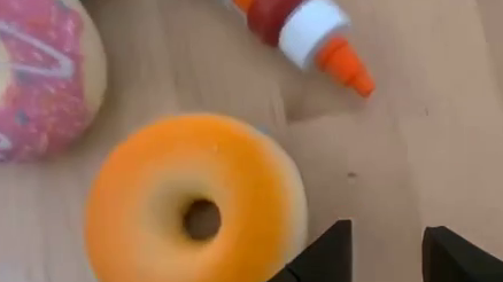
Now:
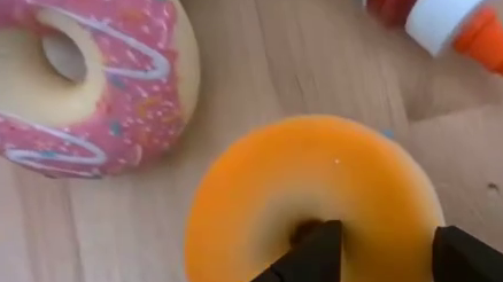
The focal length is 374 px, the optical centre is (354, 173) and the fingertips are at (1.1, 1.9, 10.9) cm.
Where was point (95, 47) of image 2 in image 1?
[3, 47]
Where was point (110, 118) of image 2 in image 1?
[16, 109]
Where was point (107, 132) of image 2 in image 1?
[12, 121]
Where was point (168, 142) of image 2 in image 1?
[73, 133]
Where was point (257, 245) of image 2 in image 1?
[151, 223]
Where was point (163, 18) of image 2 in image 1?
[69, 27]
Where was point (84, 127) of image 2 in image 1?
out of view
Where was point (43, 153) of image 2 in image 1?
out of view
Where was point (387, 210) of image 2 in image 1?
[255, 189]
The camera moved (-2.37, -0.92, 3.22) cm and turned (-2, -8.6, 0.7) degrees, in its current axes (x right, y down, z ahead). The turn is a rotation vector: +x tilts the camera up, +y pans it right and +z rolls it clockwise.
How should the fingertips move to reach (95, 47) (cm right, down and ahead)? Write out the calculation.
In image 1: (3, 47)
Lens distortion: small
With the camera's turn undone = (3, 47) rotated by (2, 8.6, -0.7) degrees = (92, 51)
Shift in y = 51 - 47 = 4 px, too small to triangulate
Depth by eye: about 10.7 cm
Right of the camera = (x - centre x) * depth / focal length = (95 - 354) * 10.7 / 374 = -7.4 cm
Down from the camera = (y - centre y) * depth / focal length = (47 - 173) * 10.7 / 374 = -3.6 cm
From the fingertips = (right, down, depth) - fingertips = (-7.4, -3.6, 10.7) - (1.1, 1.9, 10.9) = (-8.5, -5.5, -0.2) cm
Would closing now pinch that exact spot? no
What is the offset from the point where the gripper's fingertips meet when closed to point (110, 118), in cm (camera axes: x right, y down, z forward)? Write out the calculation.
In image 1: (16, 109)
Lens distortion: small
With the camera's turn undone = (16, 109) rotated by (2, 8.6, -0.7) degrees = (104, 107)
Shift in y = 107 - 118 = -11 px
Pixels from centre = 107 - 173 = -66 px
Depth = (focal length * move down - pixels from centre * move ahead) / shift = (374 * (-0.92) - (-66) * 3.22) / (-11) = (-344.08 - (-212.52)) / (-11) = -131.56 / (-11) = 12.0 cm
Right of the camera = (x - centre x) * depth / focal length = (110 - 354) * 12.0 / 374 = -7.8 cm
Down from the camera = (y - centre y) * depth / focal length = (118 - 173) * 12.0 / 374 = -1.8 cm
From the fingertips = (right, down, depth) - fingertips = (-7.8, -1.8, 12.0) - (1.1, 1.9, 10.9) = (-8.9, -3.7, 1.1) cm
Would closing now pinch that exact spot? no
